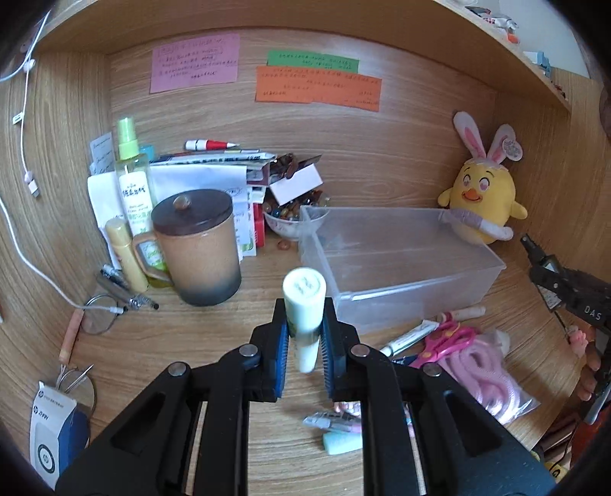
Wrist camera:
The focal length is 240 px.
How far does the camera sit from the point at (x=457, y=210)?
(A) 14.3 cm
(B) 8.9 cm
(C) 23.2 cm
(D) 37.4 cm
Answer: D
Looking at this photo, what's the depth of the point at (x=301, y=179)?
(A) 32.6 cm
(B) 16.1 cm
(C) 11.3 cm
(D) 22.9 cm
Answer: A
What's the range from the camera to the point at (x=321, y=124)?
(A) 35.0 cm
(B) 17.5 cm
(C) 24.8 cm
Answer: A
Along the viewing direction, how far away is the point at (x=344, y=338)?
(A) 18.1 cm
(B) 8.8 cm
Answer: B
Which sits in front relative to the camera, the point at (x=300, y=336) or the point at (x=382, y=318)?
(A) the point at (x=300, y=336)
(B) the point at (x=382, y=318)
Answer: A
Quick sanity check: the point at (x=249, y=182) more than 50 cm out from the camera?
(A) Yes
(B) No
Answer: B
